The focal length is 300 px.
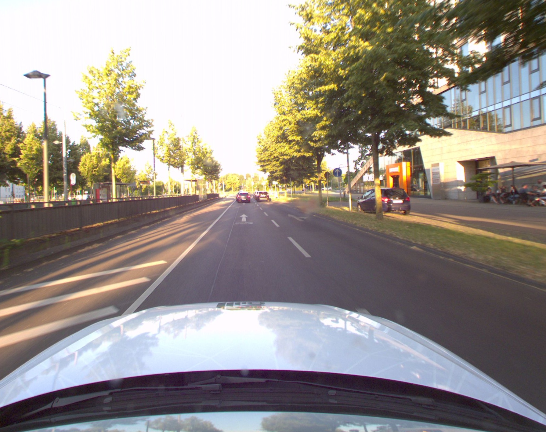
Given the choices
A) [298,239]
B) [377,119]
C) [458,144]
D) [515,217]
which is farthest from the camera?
[458,144]

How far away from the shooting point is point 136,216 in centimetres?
1405

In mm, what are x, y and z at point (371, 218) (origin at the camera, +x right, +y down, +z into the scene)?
(4270, 69, 13918)

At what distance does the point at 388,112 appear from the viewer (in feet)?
36.0

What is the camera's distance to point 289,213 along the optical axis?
69.4ft

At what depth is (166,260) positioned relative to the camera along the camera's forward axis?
6.57m

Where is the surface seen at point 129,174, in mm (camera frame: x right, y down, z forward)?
(-20604, -5828, 39577)

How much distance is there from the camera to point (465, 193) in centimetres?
2834

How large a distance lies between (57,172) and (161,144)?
26.8 m

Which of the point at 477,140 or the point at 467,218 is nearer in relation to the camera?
the point at 467,218

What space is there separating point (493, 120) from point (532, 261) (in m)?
23.7

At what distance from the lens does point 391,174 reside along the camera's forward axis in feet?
129

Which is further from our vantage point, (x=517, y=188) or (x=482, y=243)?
(x=517, y=188)

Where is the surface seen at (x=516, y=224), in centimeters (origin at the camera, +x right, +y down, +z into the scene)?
(948, 24, 1310)

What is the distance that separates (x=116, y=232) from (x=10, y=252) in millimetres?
4438

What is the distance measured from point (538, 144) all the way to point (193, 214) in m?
22.9

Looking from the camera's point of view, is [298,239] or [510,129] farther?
[510,129]

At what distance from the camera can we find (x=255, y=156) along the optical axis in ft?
132

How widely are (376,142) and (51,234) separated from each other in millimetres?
12882

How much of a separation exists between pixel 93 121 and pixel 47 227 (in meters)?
5.68

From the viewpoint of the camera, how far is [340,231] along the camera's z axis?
36.9ft

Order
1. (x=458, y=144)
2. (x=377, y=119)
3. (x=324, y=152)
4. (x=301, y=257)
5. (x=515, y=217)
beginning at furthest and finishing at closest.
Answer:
(x=458, y=144) > (x=324, y=152) > (x=515, y=217) > (x=377, y=119) > (x=301, y=257)

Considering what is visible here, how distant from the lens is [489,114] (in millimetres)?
24645
